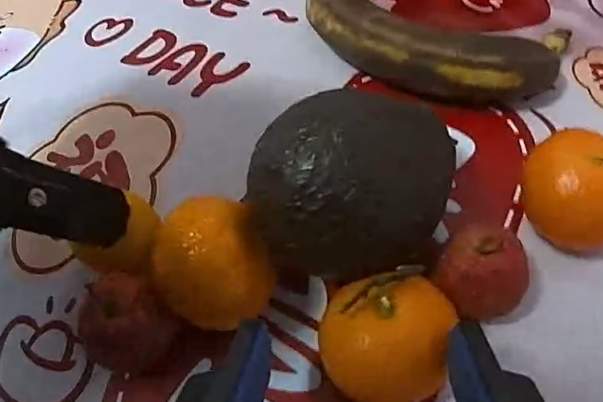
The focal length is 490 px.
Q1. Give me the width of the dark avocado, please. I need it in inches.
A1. 2.2in

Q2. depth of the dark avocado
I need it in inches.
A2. 4.8in

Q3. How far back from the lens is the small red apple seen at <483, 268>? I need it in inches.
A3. 5.6in

